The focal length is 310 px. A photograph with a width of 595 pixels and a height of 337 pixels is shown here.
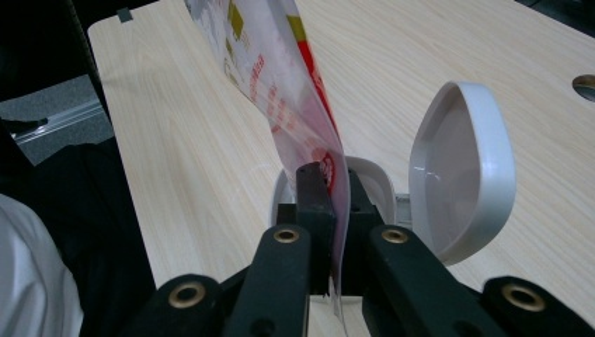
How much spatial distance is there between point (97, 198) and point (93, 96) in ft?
3.877

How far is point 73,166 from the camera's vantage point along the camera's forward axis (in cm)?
43.8

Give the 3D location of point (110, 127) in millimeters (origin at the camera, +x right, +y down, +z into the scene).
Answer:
(-767, -174, 1247)

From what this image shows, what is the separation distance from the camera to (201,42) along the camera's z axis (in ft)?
1.517

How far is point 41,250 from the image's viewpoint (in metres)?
0.315

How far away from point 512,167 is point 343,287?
70 mm

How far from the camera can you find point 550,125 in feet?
1.073

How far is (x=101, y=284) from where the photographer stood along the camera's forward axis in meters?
0.335

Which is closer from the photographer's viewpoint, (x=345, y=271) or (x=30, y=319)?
(x=345, y=271)

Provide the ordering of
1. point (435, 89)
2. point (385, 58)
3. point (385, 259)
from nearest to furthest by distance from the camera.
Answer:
point (385, 259), point (435, 89), point (385, 58)

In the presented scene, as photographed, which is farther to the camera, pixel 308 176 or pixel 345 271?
pixel 308 176

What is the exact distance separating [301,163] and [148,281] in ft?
1.049

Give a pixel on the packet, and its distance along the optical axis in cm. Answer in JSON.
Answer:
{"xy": [281, 90], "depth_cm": 11.0}

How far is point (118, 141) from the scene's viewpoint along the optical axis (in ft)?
1.204

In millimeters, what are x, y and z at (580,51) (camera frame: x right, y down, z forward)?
(361, -150, 386)

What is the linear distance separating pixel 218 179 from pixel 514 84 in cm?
36.5

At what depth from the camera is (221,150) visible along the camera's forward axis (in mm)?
344

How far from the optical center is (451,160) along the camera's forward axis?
0.139m
